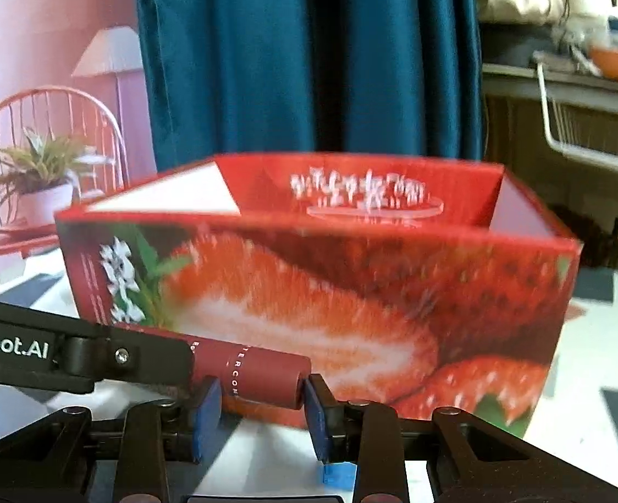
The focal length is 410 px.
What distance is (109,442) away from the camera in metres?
0.074

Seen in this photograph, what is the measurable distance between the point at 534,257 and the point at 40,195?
0.994 metres

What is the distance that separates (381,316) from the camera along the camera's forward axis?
0.604 ft

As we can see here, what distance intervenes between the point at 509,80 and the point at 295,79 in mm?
311

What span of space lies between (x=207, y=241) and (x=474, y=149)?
1.535 ft

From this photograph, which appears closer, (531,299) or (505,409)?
(531,299)

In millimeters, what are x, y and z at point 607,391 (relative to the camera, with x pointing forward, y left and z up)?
(235, -228, -95)

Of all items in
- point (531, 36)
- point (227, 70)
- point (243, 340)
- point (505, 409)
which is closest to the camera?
point (505, 409)

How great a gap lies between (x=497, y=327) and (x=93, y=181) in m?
0.969

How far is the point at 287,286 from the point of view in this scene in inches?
7.64

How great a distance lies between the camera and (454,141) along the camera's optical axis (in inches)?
20.74

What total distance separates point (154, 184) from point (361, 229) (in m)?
0.229

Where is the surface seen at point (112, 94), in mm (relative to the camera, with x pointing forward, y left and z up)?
(871, 464, 393)

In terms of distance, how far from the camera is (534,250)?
0.152 m

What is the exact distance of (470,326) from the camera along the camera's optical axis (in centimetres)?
17.2

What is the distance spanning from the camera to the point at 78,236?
231 millimetres

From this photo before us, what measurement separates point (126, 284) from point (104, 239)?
3.1 centimetres

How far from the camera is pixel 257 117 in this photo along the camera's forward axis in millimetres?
523

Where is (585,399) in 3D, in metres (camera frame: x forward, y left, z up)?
(0.231, -0.201, -0.098)

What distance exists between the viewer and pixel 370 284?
18.0 centimetres

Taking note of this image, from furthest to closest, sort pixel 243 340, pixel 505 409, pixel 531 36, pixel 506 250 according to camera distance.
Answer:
pixel 531 36
pixel 243 340
pixel 505 409
pixel 506 250

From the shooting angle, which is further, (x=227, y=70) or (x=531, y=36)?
(x=531, y=36)

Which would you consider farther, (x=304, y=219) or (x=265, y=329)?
(x=265, y=329)
